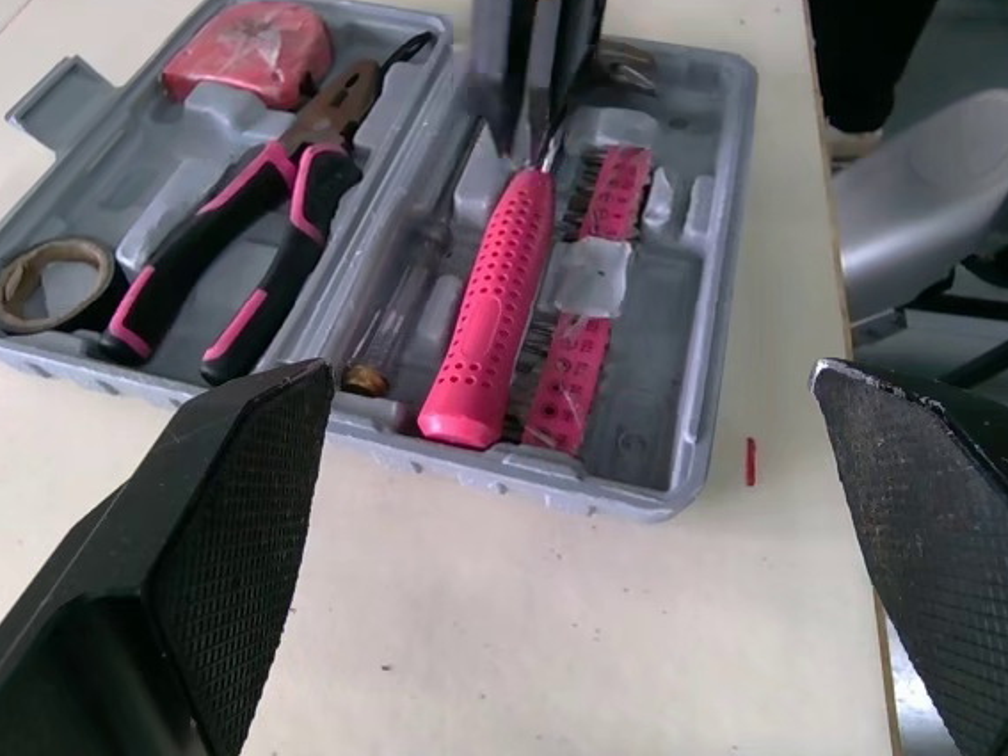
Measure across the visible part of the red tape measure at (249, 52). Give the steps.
True size ≈ 6.2 cm
Opposite edges: (184, 46), (331, 60)
Apparent size = √((331 − 184)² + (60 − 46)²) = 148 px
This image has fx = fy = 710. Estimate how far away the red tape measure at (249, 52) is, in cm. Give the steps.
Distance = focal length × true size ÷ apparent size = 710 × 6.2 ÷ 148 = 29.7 cm
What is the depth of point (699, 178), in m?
0.252
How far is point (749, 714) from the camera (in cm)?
17.6
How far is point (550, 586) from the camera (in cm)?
19.4
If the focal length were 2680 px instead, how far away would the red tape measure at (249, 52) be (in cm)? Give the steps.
Distance = focal length × true size ÷ apparent size = 2680 × 6.2 ÷ 148 = 112.3 cm
